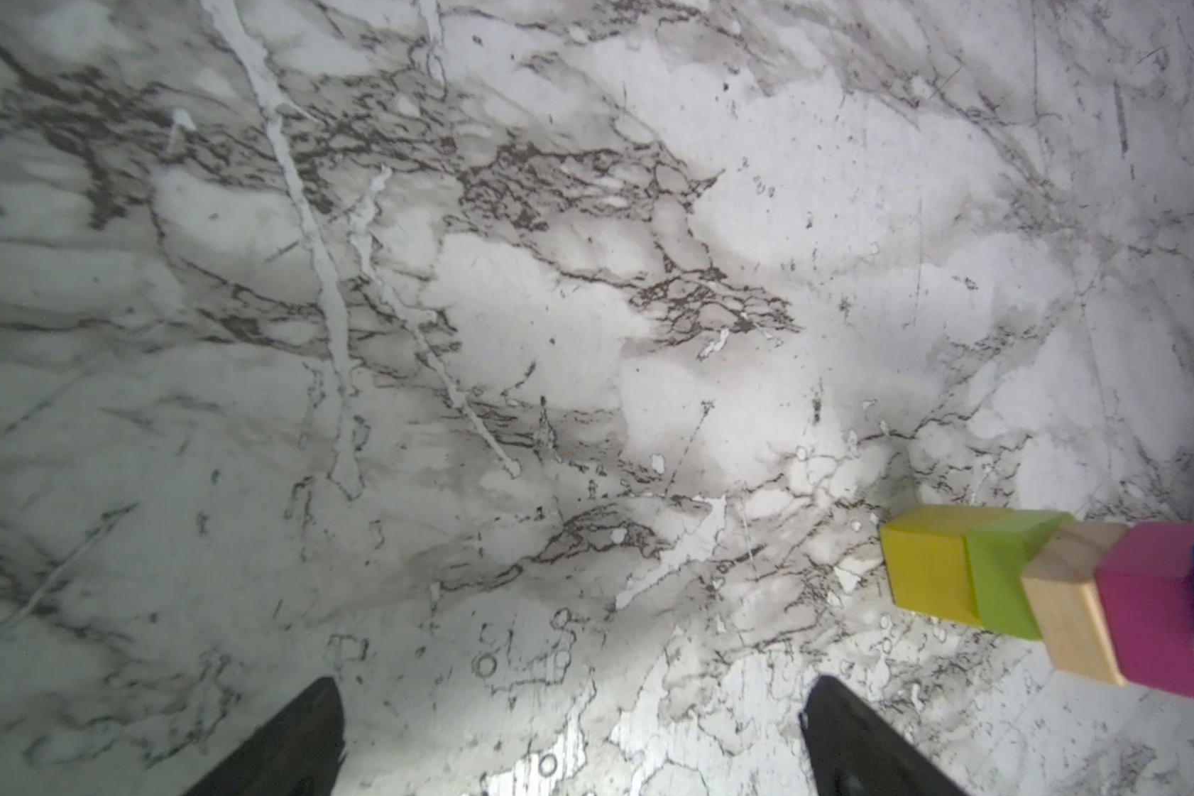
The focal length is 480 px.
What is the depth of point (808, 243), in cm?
17.7
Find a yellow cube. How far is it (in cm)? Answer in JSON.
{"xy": [927, 537], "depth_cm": 16.4}
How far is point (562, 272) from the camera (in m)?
0.137
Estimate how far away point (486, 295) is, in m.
0.128
